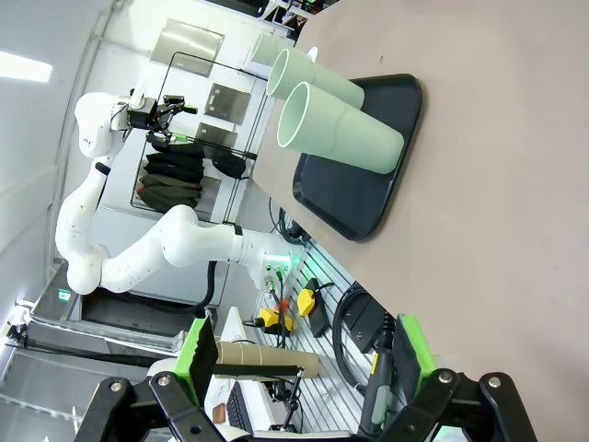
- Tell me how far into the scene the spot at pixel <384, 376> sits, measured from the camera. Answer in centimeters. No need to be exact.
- 52 centimeters
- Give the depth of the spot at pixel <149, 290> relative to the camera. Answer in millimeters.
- 4377 millimeters
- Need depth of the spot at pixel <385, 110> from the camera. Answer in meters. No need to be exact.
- 0.49 meters
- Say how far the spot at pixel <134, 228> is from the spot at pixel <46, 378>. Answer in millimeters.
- 2260 millimeters
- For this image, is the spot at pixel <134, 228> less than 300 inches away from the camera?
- yes
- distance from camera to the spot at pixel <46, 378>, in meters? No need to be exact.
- 2.47 meters
